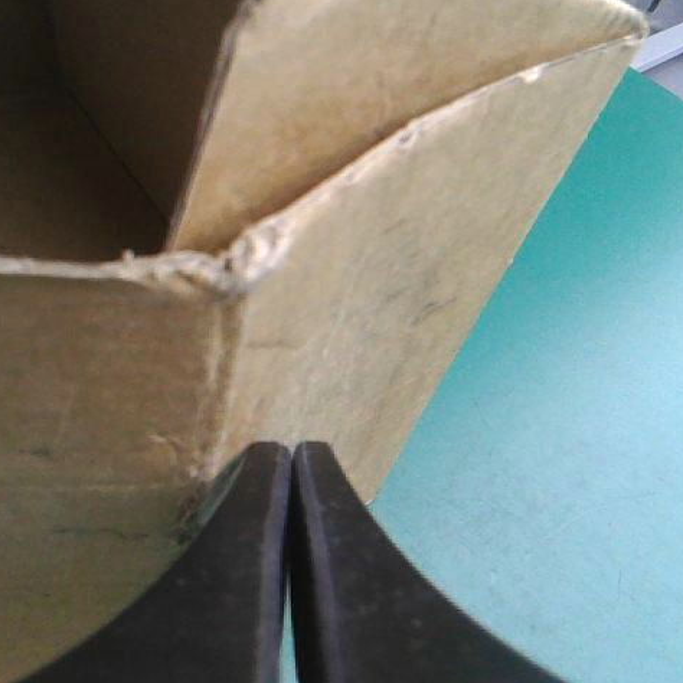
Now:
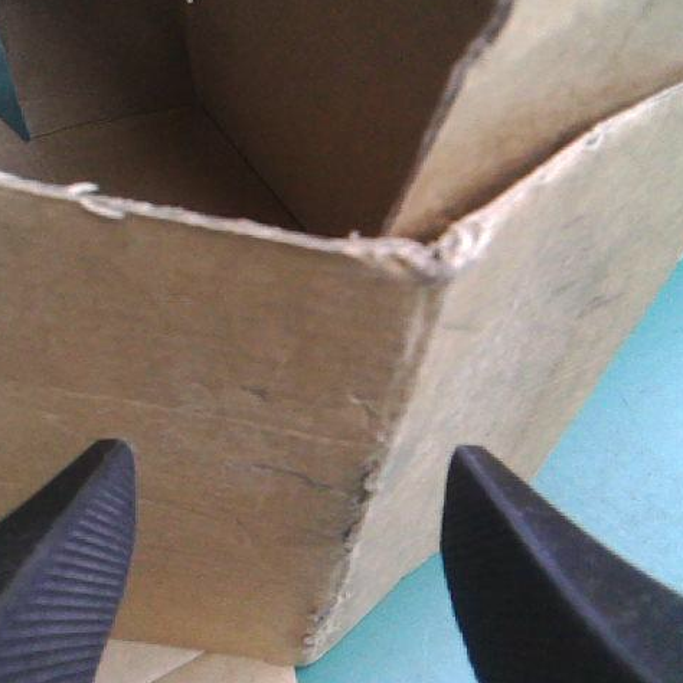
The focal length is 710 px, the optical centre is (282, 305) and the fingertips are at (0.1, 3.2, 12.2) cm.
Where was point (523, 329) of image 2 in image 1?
[356, 340]
